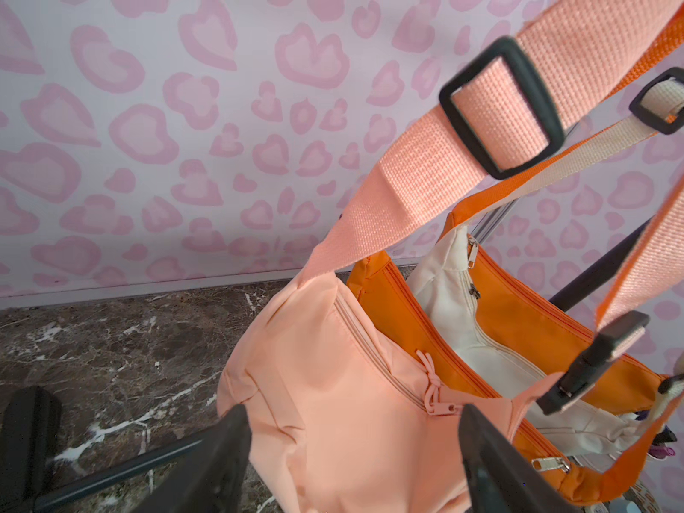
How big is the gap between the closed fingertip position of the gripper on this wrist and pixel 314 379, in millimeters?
138

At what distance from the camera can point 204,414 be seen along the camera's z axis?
39.9 centimetres

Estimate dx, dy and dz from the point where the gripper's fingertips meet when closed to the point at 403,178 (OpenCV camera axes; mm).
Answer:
(25, -85, 38)

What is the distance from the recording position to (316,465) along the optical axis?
8.12 inches

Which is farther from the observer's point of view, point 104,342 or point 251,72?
point 104,342

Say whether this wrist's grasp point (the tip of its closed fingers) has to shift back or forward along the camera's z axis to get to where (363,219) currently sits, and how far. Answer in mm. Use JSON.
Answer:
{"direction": "forward", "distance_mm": 57}

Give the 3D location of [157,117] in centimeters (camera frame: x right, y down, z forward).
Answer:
(-22.3, -15.8, 35.8)

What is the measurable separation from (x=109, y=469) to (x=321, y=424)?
27.5 cm

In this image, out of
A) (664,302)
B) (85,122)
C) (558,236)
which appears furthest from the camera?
(558,236)

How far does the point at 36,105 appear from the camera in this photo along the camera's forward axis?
31.0 centimetres

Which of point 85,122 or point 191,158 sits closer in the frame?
point 85,122

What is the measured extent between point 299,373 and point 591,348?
17.7cm

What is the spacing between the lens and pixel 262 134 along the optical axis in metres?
0.420

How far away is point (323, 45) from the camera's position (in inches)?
14.64

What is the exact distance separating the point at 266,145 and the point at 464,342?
1.218 feet

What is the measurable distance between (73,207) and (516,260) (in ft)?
2.975

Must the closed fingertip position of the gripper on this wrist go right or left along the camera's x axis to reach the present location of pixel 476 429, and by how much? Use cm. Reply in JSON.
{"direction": "right", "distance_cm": 3.5}

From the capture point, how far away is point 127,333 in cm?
43.8

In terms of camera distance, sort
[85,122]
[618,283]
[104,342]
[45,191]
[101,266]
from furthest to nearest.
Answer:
[101,266], [104,342], [45,191], [85,122], [618,283]

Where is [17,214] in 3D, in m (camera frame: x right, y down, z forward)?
(-0.402, -0.049, 0.373)

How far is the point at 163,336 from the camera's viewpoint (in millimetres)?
450

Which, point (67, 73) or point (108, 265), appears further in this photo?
point (108, 265)

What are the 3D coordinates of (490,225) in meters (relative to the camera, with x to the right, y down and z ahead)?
(0.421, -0.082, 0.791)

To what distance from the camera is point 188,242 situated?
19.46 inches

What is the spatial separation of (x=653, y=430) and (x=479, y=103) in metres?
0.267

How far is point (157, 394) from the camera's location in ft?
1.308

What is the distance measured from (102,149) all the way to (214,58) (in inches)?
6.75
